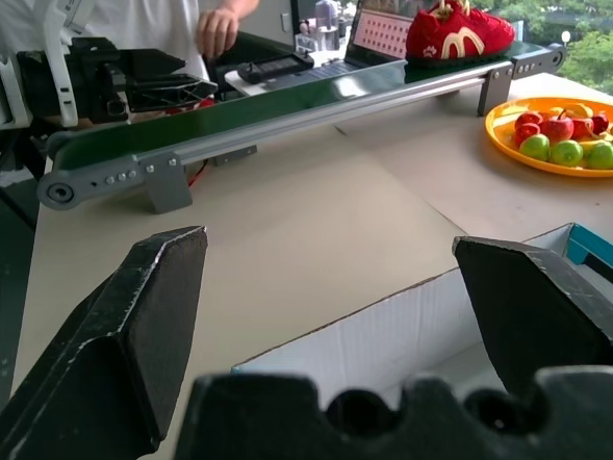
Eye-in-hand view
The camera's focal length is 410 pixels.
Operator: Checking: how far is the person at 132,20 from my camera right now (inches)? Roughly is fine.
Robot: About 31 inches.
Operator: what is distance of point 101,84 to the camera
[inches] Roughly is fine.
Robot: About 12 inches.
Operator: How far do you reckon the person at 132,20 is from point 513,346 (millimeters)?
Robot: About 922 millimeters.
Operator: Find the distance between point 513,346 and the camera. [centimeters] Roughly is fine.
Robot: About 8 centimeters.
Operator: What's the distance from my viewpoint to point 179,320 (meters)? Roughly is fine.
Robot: About 0.08 meters.
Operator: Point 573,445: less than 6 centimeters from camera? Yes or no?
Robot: Yes.
